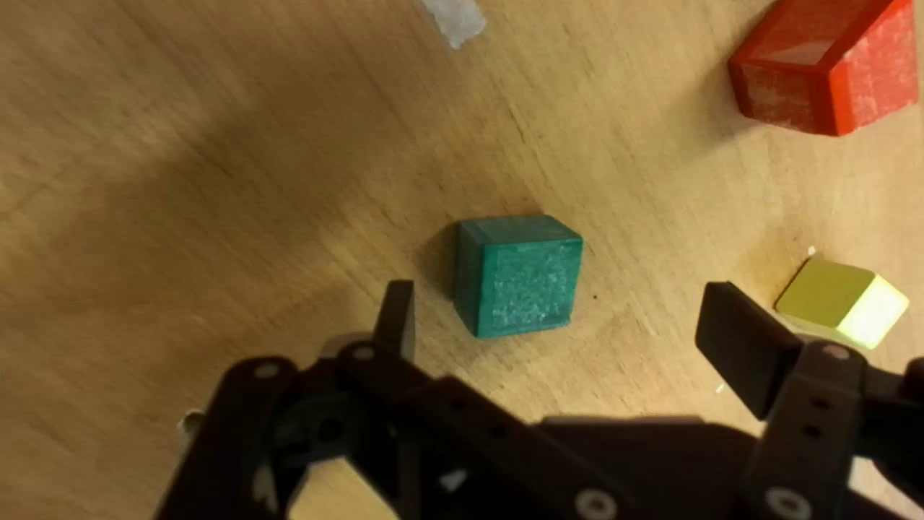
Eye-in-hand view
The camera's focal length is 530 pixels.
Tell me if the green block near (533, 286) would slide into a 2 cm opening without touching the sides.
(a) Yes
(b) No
b
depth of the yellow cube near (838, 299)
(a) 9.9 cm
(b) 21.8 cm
b
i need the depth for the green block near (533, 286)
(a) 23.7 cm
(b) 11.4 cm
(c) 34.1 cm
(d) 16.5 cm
d
